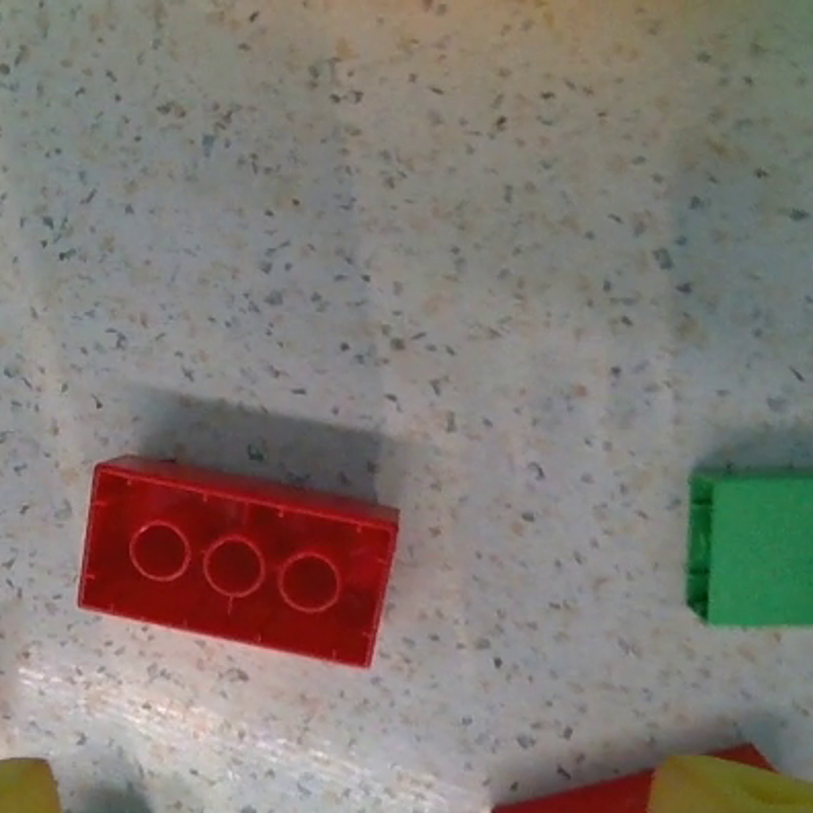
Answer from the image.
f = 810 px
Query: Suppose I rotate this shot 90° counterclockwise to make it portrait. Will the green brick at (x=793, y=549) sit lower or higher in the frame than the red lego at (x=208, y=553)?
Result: Higher
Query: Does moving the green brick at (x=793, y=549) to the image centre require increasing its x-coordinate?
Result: No
